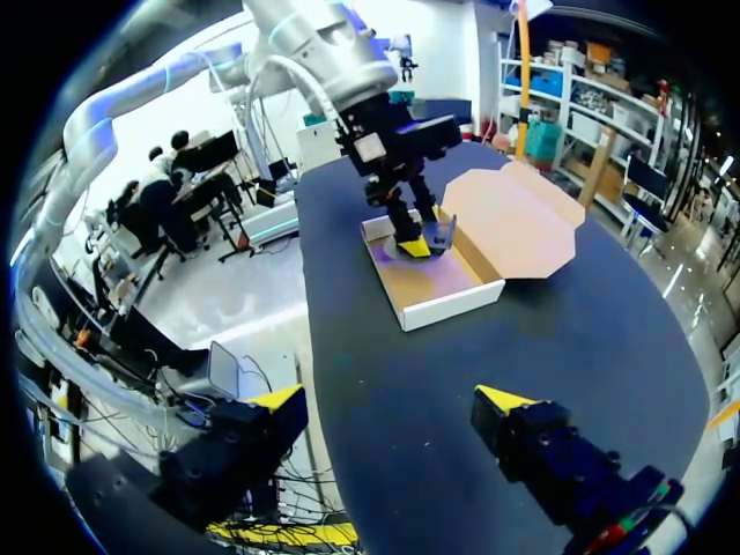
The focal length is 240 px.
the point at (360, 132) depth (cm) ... 19
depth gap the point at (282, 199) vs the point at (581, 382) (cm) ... 134
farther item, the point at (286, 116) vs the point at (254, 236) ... point at (286, 116)
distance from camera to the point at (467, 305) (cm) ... 30
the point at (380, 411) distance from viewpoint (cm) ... 24
